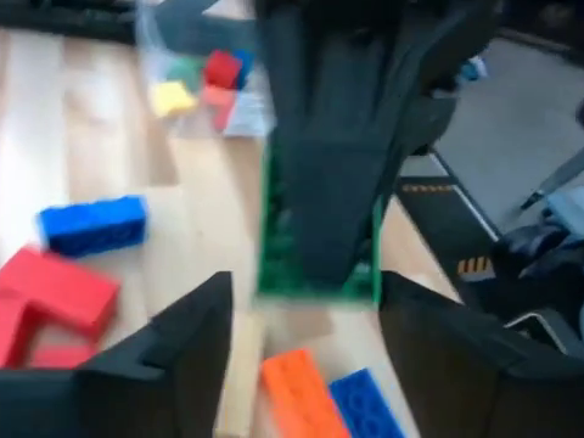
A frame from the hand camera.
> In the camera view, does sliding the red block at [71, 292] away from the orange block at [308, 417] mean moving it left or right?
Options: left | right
left
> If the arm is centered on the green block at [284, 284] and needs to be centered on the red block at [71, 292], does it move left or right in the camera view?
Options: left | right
left
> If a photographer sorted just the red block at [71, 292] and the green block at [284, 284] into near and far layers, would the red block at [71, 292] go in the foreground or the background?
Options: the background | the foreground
the background
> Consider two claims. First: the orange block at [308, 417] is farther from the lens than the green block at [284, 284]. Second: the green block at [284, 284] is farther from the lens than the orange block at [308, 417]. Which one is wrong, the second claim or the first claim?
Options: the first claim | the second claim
the second claim
